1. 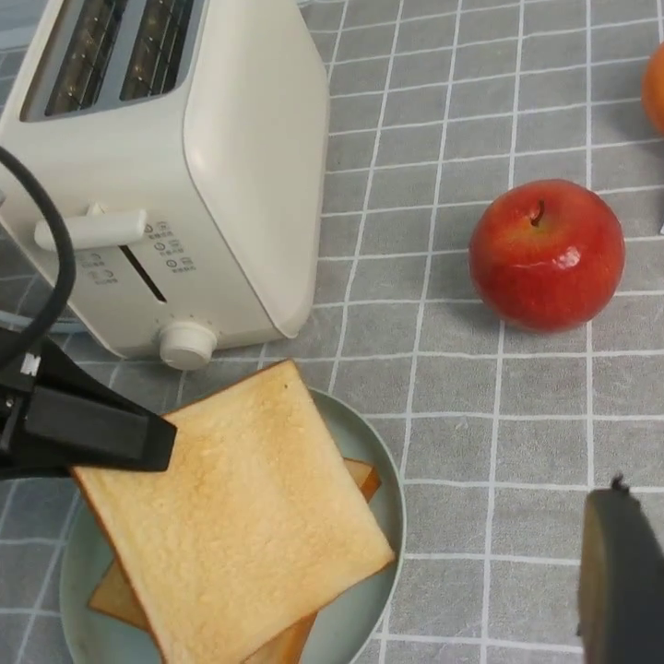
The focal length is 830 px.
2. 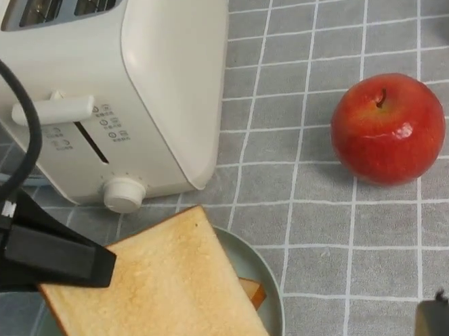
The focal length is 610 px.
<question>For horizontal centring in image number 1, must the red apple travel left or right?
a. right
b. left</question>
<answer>b. left</answer>
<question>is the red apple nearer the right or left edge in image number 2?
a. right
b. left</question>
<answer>a. right</answer>
